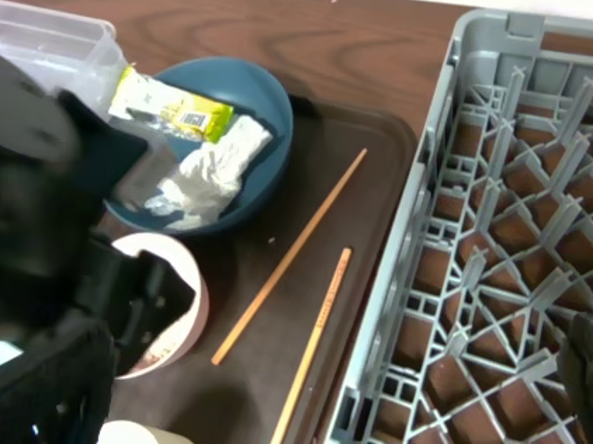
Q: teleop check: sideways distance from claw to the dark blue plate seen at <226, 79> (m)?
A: 0.113 to the left
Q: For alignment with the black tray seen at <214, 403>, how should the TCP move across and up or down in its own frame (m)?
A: 0.095 to the left, 0.240 down
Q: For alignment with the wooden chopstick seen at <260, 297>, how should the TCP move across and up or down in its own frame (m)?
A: 0.063 to the left, 0.182 down
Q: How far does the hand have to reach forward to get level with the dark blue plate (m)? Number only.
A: 0.419
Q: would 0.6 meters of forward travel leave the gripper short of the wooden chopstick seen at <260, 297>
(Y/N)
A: N
